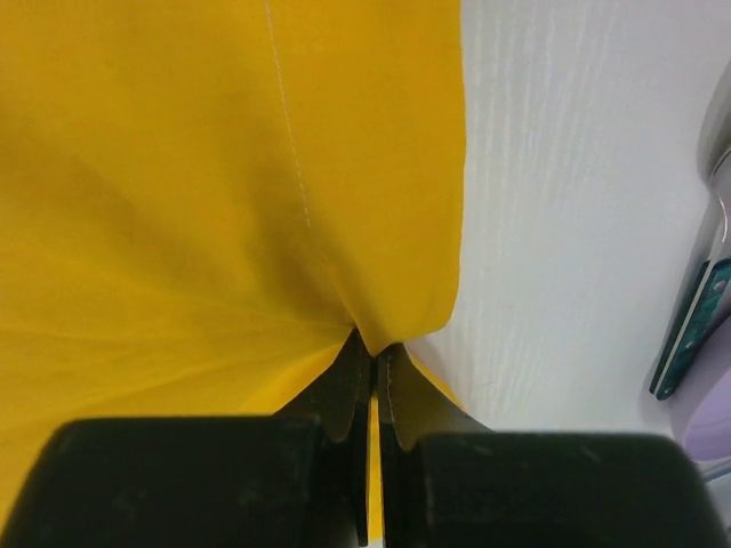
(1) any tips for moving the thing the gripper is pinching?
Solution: keep a firm pinch on it and lift slowly so it doesn't slip out or drag other things along.
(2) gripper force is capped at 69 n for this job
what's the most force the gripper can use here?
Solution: 69 n
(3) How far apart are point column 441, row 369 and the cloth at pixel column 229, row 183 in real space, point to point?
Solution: 121 millimetres
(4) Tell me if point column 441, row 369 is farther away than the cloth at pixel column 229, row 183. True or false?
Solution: True
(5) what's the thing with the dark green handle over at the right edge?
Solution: looks like a piece of cutlery, maybe a spoon
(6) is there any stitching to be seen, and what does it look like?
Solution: yes, there's a thin, pale line of stitches running down from the top edge of the photo.
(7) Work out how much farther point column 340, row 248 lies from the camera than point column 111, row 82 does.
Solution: 36 millimetres
